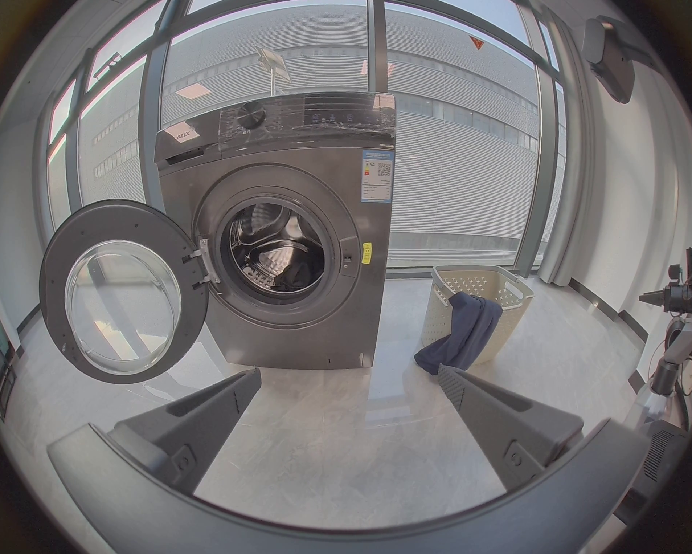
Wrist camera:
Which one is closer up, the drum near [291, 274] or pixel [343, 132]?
pixel [343, 132]
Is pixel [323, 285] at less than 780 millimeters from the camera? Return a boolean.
true
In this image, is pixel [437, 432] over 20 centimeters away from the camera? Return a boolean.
true
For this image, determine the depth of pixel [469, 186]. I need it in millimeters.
approximately 1114 millimeters
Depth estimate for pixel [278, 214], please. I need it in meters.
approximately 0.667 meters
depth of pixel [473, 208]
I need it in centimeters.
approximately 119.4 centimeters
